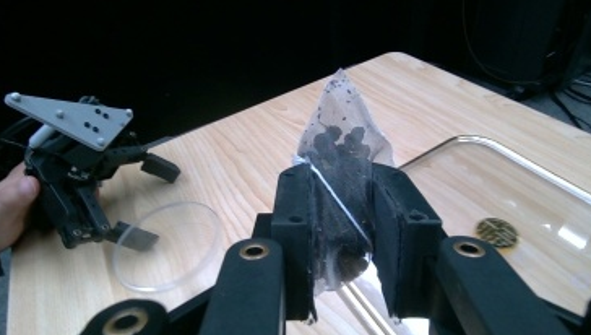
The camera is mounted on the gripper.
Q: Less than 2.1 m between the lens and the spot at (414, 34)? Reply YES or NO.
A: YES
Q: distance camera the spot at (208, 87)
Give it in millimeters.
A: 1194 mm
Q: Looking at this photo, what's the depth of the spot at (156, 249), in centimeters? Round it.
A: 34 cm
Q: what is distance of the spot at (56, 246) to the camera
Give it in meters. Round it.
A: 0.37 m
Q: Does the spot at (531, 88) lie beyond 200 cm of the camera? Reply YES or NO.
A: NO
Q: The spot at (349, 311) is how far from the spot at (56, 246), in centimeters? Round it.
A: 31 cm
